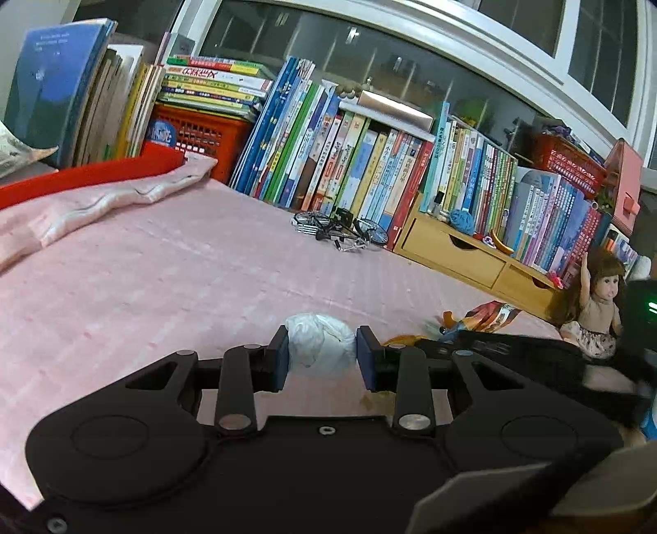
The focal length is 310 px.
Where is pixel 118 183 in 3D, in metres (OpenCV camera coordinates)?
(-0.293, -0.107, 0.352)

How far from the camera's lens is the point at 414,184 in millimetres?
577

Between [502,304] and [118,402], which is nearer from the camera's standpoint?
[118,402]

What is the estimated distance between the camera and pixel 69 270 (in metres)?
0.200

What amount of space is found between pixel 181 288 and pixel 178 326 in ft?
0.169

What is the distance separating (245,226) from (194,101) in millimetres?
322

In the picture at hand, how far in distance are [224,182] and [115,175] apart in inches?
9.99

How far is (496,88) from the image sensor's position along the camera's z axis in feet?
2.185

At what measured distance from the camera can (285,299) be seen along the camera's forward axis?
30.5 centimetres

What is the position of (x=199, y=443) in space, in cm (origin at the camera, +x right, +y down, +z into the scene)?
(-2.5, 3.6, 4.9)

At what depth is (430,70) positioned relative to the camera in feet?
2.383

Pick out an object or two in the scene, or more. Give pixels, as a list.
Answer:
- white paper ball [320,343]

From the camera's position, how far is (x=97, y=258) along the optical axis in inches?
9.13

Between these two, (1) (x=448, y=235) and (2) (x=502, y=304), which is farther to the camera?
(1) (x=448, y=235)

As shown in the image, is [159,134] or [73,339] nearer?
[73,339]

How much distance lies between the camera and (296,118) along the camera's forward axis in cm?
56.2

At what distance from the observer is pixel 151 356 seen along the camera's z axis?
0.177 metres

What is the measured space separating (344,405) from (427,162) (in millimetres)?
493
